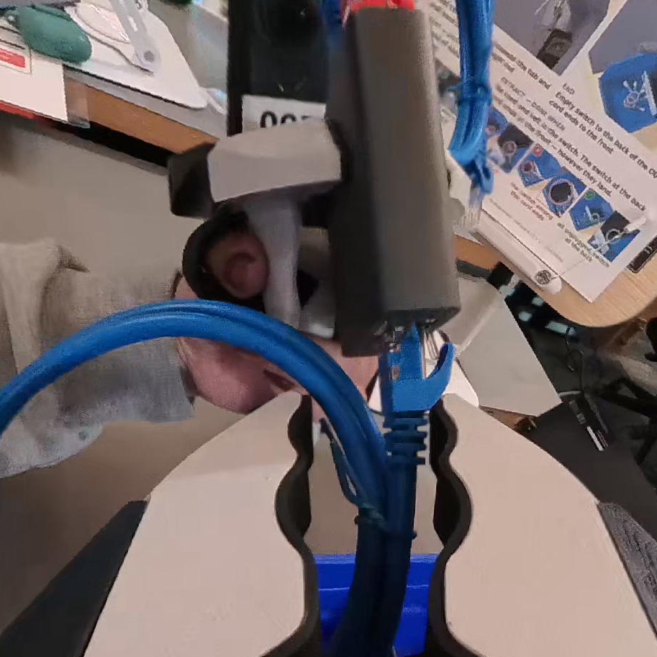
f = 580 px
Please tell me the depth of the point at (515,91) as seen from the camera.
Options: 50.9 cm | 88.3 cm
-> 50.9 cm
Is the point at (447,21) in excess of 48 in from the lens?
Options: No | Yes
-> No
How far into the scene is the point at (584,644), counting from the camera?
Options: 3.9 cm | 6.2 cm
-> 6.2 cm
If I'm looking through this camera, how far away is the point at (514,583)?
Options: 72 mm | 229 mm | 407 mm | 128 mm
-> 72 mm
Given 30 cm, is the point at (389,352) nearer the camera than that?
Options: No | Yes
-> Yes
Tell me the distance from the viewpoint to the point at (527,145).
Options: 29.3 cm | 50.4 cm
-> 50.4 cm
